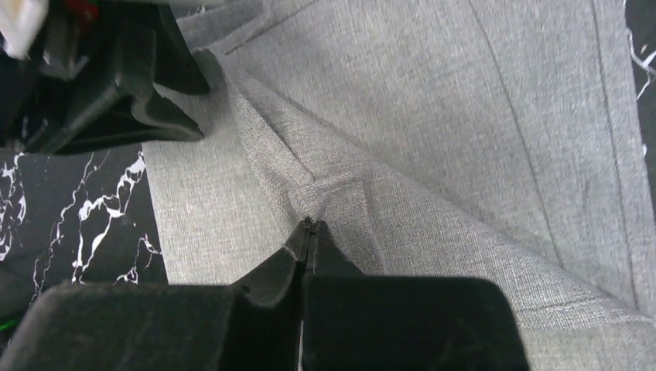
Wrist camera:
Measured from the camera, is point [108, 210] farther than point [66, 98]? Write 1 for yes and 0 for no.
1
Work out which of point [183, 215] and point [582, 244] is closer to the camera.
point [582, 244]
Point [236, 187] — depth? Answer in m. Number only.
0.215
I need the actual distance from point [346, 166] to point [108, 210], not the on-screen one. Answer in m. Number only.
0.207
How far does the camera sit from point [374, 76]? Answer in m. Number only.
0.183
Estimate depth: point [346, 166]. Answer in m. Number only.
0.182
